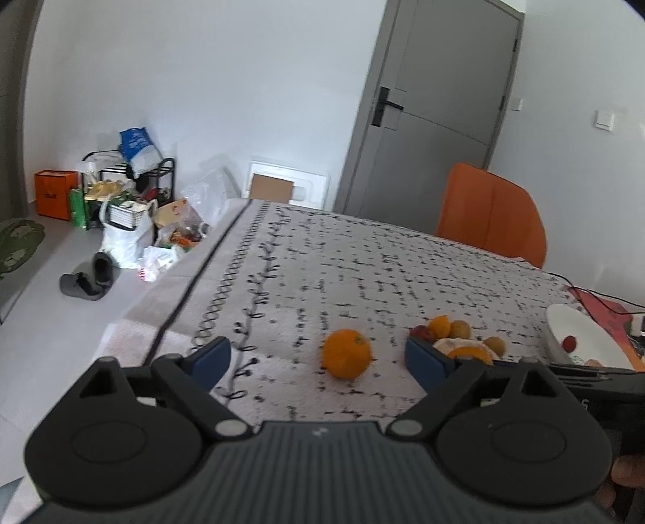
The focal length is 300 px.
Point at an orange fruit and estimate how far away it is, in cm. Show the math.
Position in the image: (346, 348)
Endpoints: (322, 350), (371, 357)
Span in the image = sqrt((371 - 322)^2 + (357 - 350)^2) = 49 px
Real span ≈ 3.7 cm
Depth = focal length * real span / span in the image = 300 * 3.7 / 49 = 22.7 cm
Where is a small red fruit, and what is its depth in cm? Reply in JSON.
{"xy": [569, 342], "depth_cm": 29.7}
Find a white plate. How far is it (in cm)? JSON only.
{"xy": [565, 321], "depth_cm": 33.7}
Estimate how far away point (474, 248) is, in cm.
56.4
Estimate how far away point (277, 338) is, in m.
0.238
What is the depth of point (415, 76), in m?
1.372
